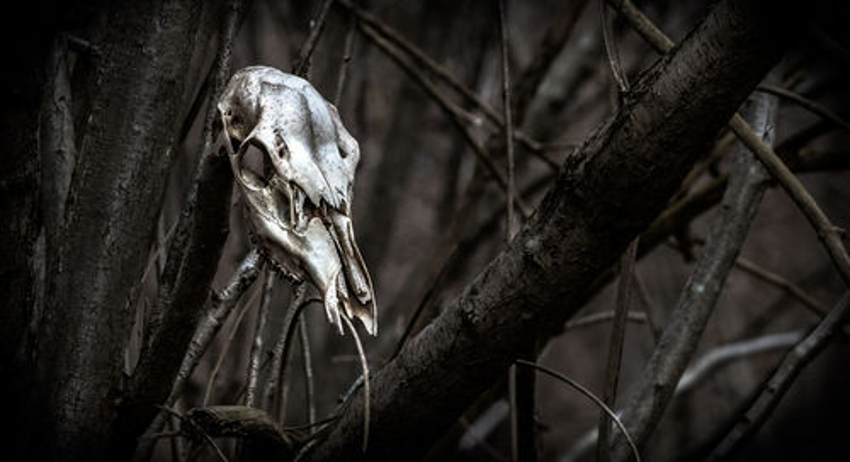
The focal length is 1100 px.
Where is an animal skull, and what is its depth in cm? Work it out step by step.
Pixel: (300, 185)
Opposite edges: (252, 67), (371, 332)
Size in pixels = √((371 − 252)² + (332 − 67)²) = 290 px
Physical size ≈ 23.0 cm
Depth = focal length × physical size / size in pixels = 1100 × 23.0 / 290 = 87.2 cm
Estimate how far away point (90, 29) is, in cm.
114.7
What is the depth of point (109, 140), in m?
1.06
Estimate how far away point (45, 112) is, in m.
1.09
